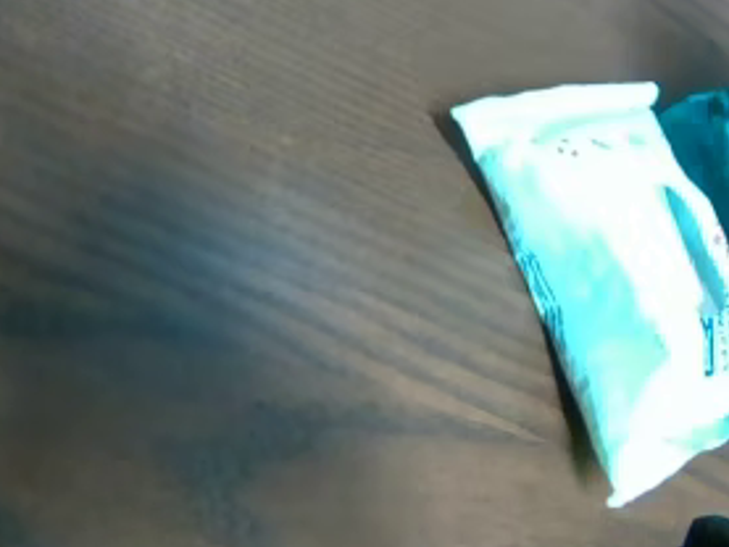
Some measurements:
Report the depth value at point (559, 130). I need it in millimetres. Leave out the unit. 265
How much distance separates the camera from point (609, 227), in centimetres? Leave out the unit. 25.3
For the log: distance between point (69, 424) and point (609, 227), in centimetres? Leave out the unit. 15.7
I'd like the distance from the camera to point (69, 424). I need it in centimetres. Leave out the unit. 19.0
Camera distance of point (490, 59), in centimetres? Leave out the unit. 29.7
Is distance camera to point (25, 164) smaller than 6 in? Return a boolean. False
